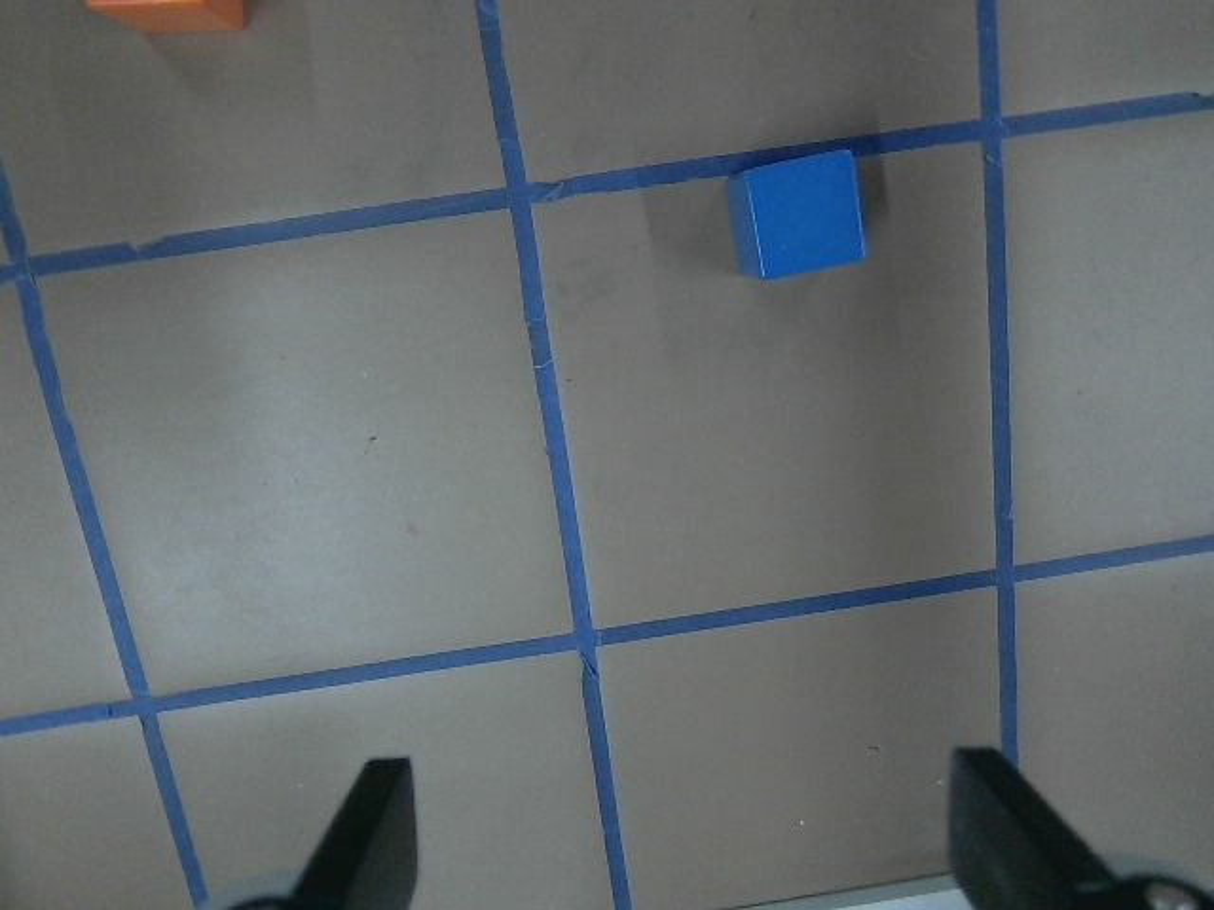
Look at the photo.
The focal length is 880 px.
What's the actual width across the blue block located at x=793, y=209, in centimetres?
about 5.9 centimetres
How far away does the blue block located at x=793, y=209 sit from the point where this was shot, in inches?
about 15.7 inches
